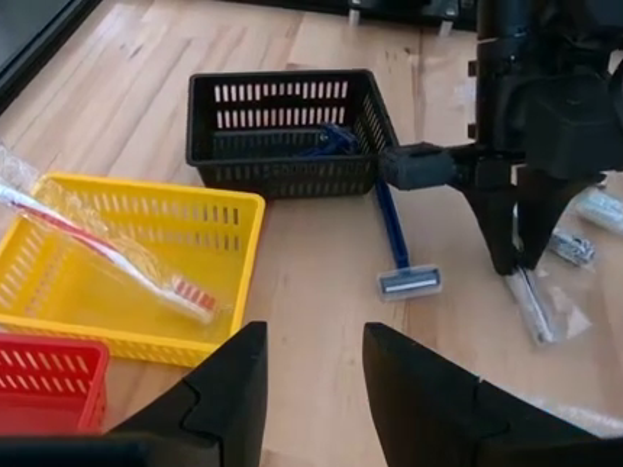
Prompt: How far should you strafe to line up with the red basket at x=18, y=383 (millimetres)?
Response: Left by 159 millimetres

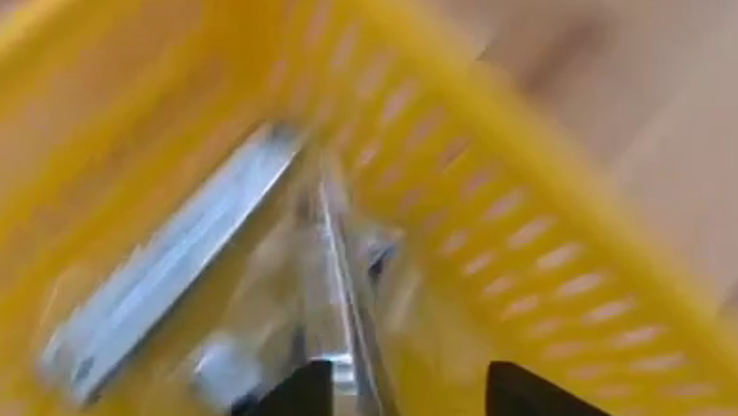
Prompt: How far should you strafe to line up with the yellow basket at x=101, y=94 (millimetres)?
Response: Left by 62 millimetres

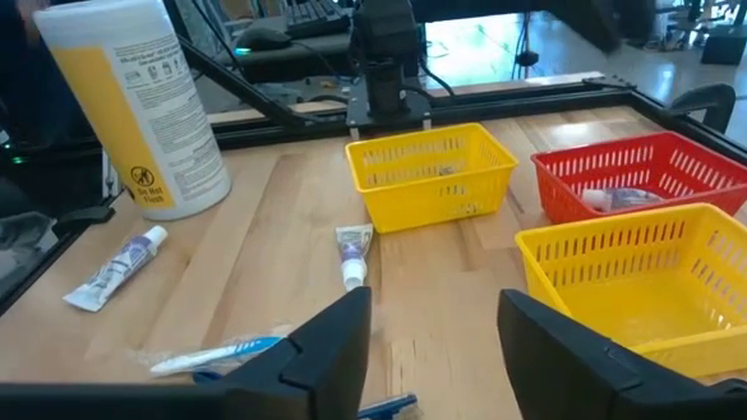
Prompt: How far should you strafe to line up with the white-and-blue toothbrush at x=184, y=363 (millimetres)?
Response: Left by 163 millimetres

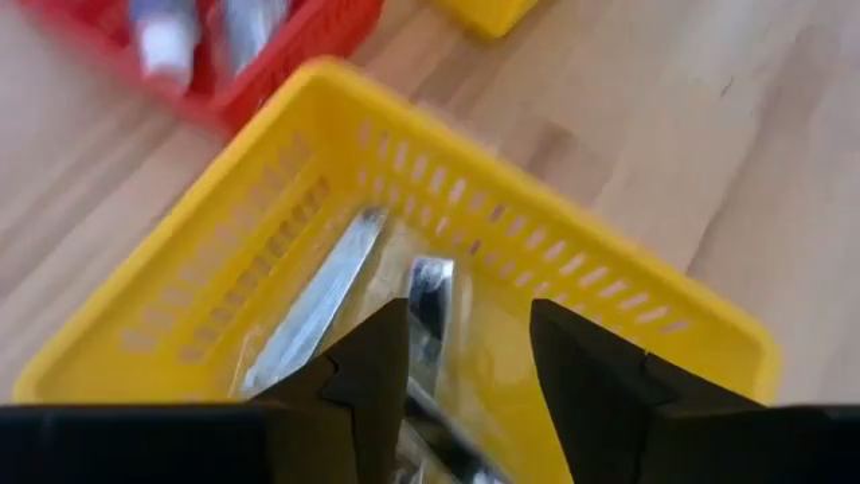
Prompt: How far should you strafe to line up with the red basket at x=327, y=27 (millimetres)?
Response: Left by 47 millimetres

